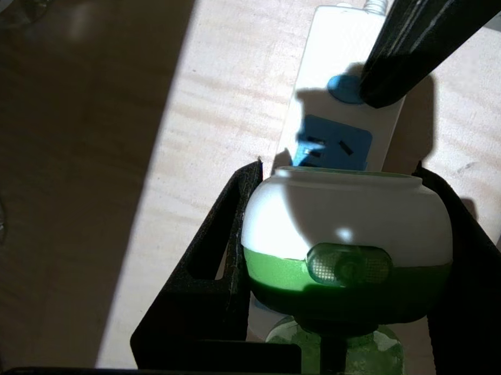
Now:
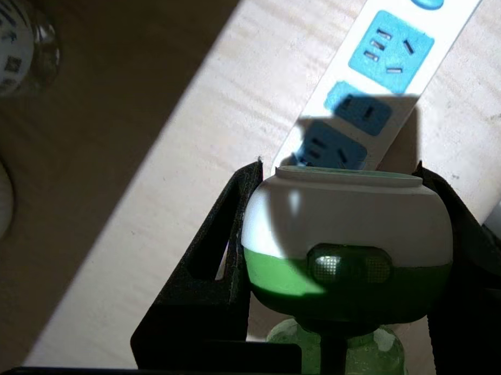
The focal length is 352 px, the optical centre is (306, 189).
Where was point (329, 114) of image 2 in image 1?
hidden
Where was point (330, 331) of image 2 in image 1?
on the gripper
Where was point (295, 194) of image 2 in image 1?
moved
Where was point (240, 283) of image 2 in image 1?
on the gripper
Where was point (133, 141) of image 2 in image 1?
[99, 281]
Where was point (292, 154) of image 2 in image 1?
hidden
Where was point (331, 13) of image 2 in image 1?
[258, 105]
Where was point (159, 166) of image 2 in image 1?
[131, 300]
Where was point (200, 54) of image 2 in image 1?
[140, 180]
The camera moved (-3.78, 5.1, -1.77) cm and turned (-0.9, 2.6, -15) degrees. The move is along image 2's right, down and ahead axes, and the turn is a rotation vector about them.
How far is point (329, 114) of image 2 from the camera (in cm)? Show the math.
Match in image 1: hidden, so can't triangulate
Estimated depth ~ 19.2 cm
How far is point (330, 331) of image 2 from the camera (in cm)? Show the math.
Match in image 1: it moves with the camera, so can't triangulate
Estimated depth ~ 8.7 cm
